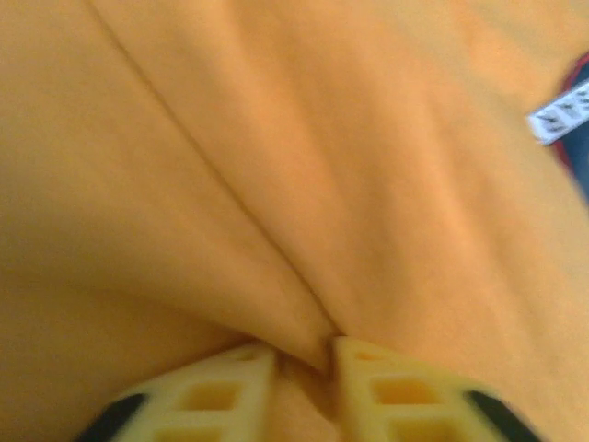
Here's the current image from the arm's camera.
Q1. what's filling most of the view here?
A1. a creased piece of orange fabric fills nearly the whole view.

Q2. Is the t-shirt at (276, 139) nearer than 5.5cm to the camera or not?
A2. no

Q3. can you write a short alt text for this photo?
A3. a blurry close-up of yellow gripper fingers at a fold in some orange cloth.

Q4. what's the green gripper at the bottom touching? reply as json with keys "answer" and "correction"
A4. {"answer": "orange fabric", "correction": "the gripper fingers are yellow, not green"}

